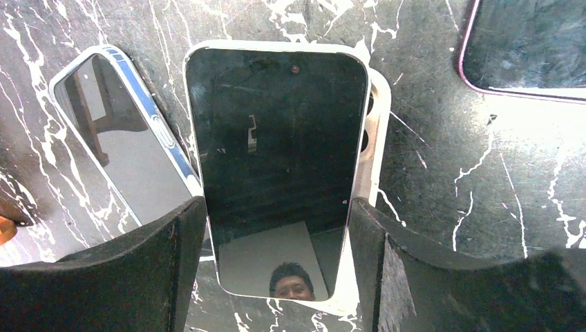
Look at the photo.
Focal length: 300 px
- the white-rimmed phone seen at (x=100, y=96) horizontal offset from tool tip: Left 10.7 cm.
